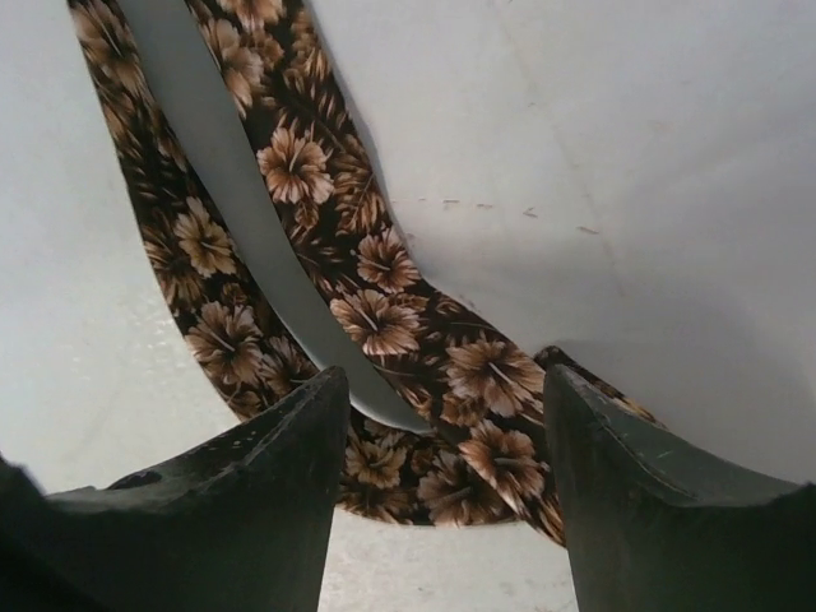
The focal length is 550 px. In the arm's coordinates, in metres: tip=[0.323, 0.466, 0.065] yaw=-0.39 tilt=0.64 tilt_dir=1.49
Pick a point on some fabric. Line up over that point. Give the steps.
Fabric: pixel (458, 477)
Going straight down, the gripper lands at: (459, 345)
Offset right in the image ≈ 0.001 m
Offset up in the image ≈ -0.042 m
Image right, in the arm's axes = (cos(yaw), sin(yaw)) = (cos(-0.39), sin(-0.39)) = (0.925, -0.380)
Image up, in the arm's axes = (-sin(yaw), cos(yaw)) = (0.380, 0.925)
Move = offset right · image right + offset up · image up = 0.001 · (0.925, -0.380) + (-0.042) · (0.380, 0.925) = (-0.015, -0.039) m
Goal = tip + move = (0.323, 0.466) + (-0.015, -0.039) = (0.308, 0.427) m
Length of the move = √((-0.015)² + (-0.039)²) = 0.042 m
Lined up already (within 0.02 m)? 0.042 ≥ 0.02, so no
